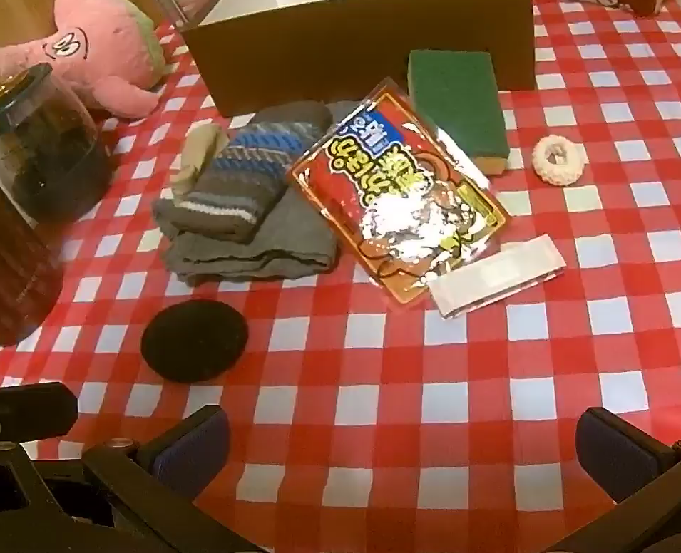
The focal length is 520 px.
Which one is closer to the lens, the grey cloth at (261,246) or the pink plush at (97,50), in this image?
grey cloth

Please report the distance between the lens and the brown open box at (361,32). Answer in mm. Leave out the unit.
458

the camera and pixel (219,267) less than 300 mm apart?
No.

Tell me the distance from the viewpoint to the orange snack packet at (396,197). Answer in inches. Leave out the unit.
14.9

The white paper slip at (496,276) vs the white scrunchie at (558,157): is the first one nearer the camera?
Yes.

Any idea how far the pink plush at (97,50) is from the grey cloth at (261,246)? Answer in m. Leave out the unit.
0.393

